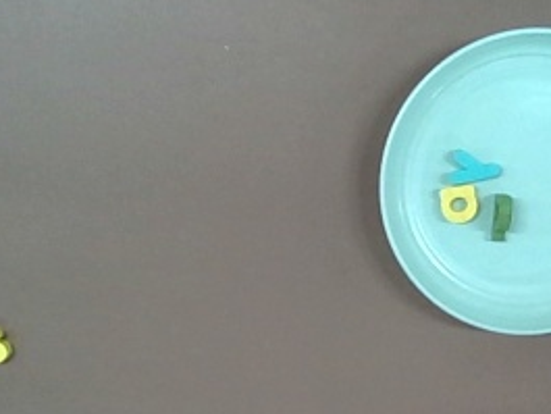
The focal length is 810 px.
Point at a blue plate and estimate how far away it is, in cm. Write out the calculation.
Pixel: (547, 105)
Edges: (532, 30), (532, 333)
Span in pixels = 333 - 30 = 303 px
True span ≈ 19.8 cm
Distance = focal length × true span / span in pixels = 810 × 19.8 / 303 = 52.9 cm
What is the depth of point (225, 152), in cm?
54.6
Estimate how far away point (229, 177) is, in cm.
55.1
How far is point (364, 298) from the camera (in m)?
0.572
